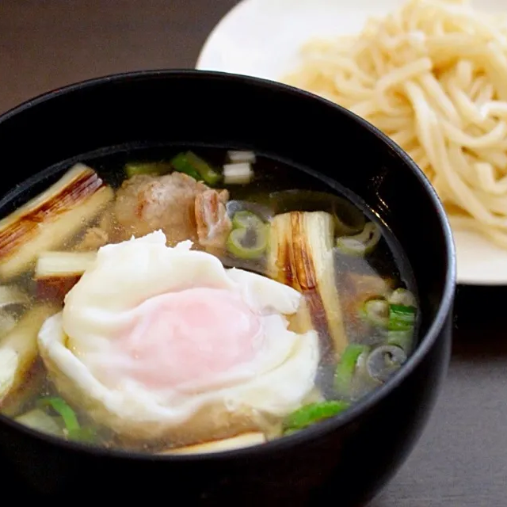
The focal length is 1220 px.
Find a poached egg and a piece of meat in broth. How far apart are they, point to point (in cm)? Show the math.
Poached egg: pixel (178, 344), depth ≈ 32.7 cm
Piece of meat in broth: pixel (171, 209), depth ≈ 37.5 cm
Gap in the image plane ≈ 3.8 cm
Depth gap = 37.5 − 32.7 = 4.8 cm
Total distance = √(gap in the image plane² + depth gap²) = √(3.8² + 4.8²) = 6.1 cm
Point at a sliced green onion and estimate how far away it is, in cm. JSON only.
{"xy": [313, 414], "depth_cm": 31.0}
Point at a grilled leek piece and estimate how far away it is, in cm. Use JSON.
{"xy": [41, 223], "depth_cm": 36.8}
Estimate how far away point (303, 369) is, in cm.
32.3
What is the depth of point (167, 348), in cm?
32.7
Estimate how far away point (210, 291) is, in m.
0.340
